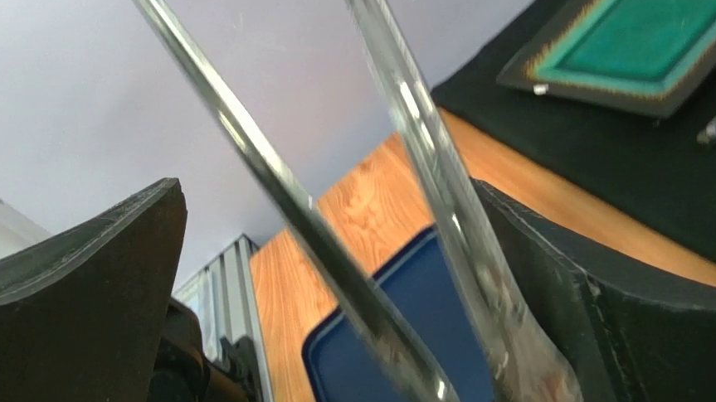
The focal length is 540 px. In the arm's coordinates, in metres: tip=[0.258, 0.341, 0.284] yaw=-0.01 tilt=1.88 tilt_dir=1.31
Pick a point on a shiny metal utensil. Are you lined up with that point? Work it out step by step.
Shiny metal utensil: at (535, 380)
Spot straight below the gripper: below the picture
Offset right in the picture ≈ 0.032 m
Offset up in the picture ≈ -0.059 m, ignoring height (the point only appears above the landing spot because of the viewpoint)
Picture right, in the arm's axes = (cos(yaw), sin(yaw)) = (cos(-0.01), sin(-0.01)) = (1.000, -0.010)
Picture up, in the arm's axes = (-sin(yaw), cos(yaw)) = (0.010, 1.000)
Move = offset right * picture right + offset up * picture up = 0.032 * (1.000, -0.010) + (-0.059) * (0.010, 1.000) = (0.031, -0.059) m
Goal = tip + move = (0.258, 0.341) + (0.031, -0.059) = (0.289, 0.282) m
Distance to move = sqrt(0.031^2 + (-0.059)^2) = 0.067 m
Lined up (within 0.02 m)? 0.067 >= 0.02, so no
